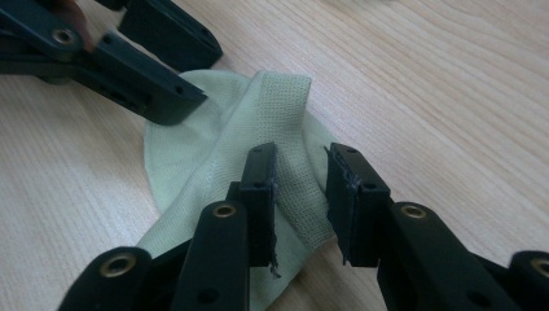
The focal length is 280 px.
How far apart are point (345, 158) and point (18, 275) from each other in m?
0.13

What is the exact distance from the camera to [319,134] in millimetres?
107

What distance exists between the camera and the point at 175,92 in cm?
11.0

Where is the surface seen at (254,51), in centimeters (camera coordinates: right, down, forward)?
(-1.0, -5.5, 14.8)

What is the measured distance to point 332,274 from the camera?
0.10 metres

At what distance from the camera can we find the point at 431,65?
0.14 m

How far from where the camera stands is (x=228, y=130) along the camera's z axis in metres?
0.10

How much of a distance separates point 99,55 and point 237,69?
0.06 metres

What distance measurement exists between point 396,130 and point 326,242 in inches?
2.46

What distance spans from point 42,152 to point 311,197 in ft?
0.40

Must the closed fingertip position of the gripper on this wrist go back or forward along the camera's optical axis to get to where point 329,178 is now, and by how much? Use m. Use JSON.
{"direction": "back", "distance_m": 0.020}

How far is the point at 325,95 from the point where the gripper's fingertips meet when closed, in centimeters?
4.7

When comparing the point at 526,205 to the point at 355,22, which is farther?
the point at 355,22

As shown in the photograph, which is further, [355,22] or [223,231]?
[355,22]

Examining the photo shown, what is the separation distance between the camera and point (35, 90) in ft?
0.45

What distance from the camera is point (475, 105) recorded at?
0.434ft

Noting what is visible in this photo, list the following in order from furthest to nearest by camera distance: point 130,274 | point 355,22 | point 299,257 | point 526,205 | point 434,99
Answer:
1. point 355,22
2. point 434,99
3. point 526,205
4. point 299,257
5. point 130,274

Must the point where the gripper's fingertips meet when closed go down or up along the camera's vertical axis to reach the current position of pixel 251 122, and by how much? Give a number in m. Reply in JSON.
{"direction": "up", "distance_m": 0.020}

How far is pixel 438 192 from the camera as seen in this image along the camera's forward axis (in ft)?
0.38

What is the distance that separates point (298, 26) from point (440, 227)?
0.13 metres

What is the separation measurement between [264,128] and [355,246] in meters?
0.05

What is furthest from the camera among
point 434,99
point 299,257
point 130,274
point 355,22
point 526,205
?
point 355,22

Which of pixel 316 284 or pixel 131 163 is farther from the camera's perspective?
pixel 131 163

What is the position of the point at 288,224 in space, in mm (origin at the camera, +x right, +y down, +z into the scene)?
(5, 22, 92)

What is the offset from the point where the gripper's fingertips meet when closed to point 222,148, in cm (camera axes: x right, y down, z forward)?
(-2.7, -1.1, -1.4)

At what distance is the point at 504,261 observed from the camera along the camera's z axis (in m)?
0.10

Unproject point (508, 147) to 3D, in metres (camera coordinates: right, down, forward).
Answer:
(0.104, -0.004, 0.123)
